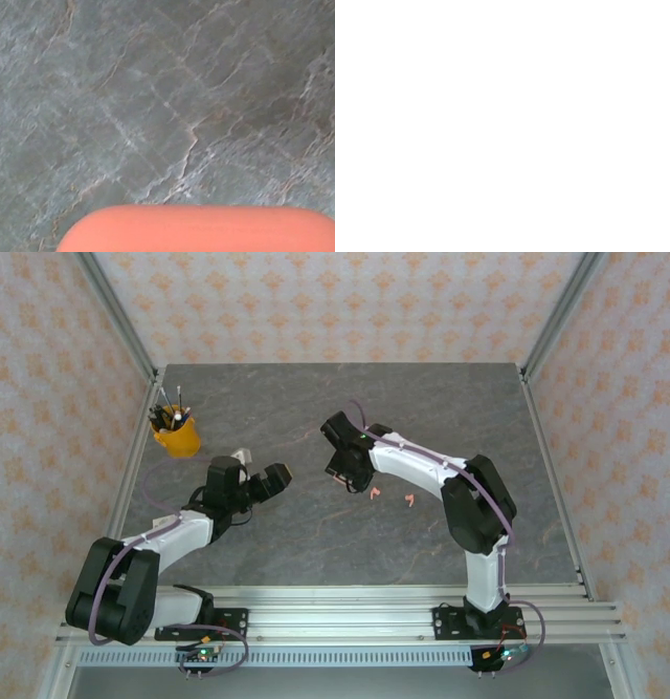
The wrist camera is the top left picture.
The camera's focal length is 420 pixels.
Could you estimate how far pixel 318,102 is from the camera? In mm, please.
About 126 mm
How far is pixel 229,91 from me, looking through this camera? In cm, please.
About 13.7 cm
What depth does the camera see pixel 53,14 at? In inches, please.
About 6.2 in
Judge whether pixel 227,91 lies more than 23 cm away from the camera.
No
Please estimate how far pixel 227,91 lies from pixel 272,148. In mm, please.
About 24 mm
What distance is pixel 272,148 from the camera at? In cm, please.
About 13.6 cm
